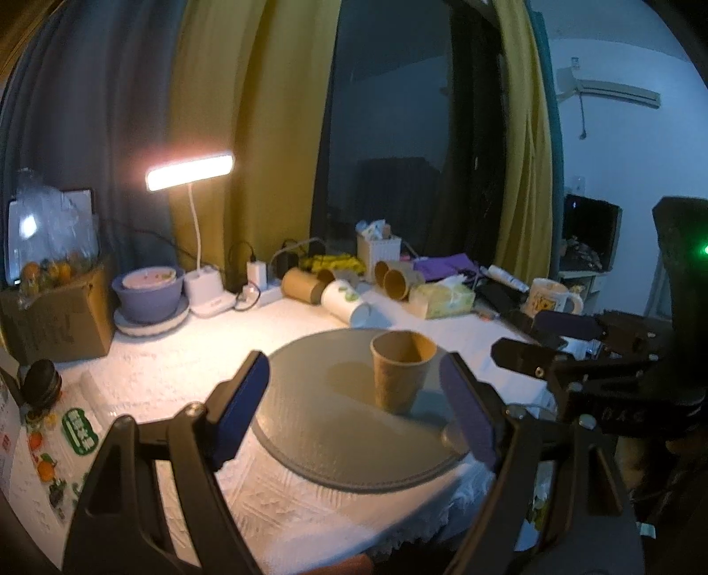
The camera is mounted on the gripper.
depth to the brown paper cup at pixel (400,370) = 26.5 centimeters
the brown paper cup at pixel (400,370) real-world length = 10.2 centimeters
